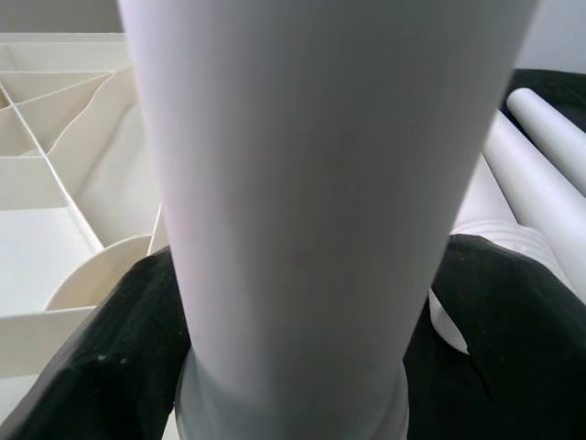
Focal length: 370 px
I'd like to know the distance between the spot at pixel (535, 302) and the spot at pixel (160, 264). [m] 0.067 m
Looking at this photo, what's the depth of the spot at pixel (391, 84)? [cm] 3.7 cm
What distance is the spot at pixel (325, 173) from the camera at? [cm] 4.1 cm
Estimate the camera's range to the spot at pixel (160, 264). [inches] 2.8 in
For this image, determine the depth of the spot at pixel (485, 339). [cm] 7.2 cm
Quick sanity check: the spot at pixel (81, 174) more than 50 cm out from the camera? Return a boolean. False
